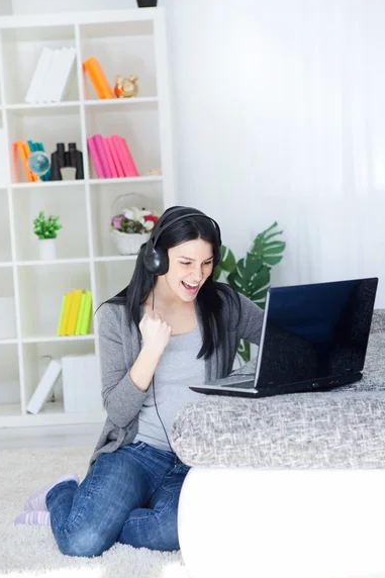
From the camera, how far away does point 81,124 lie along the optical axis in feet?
14.1

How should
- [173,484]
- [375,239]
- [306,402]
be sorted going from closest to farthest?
[306,402], [173,484], [375,239]

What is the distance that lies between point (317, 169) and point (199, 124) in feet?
2.18

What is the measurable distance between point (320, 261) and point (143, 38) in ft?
4.84

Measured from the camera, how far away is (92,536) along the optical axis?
200cm

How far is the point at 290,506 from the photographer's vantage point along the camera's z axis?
1.63m

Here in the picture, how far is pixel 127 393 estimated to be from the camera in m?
2.11

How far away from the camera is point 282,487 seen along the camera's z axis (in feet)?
5.34

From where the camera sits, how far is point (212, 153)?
4495 millimetres

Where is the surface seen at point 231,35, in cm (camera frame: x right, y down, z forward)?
(20, -126, 440)

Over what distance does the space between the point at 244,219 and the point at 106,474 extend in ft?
8.45

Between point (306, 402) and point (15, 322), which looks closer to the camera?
point (306, 402)

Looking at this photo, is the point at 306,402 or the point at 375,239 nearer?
the point at 306,402

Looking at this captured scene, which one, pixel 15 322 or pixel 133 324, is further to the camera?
pixel 15 322

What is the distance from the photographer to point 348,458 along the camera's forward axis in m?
1.59

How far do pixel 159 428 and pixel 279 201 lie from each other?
238 cm

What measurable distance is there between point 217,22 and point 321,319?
9.68 ft

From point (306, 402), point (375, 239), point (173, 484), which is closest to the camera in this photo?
point (306, 402)

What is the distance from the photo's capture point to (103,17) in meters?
4.19

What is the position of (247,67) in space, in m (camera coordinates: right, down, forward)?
(0.27, -1.10, 4.40)

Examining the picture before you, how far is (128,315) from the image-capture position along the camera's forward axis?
2.26m

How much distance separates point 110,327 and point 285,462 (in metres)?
0.77

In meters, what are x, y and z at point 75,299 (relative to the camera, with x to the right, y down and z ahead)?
(-0.57, 0.05, 4.28)
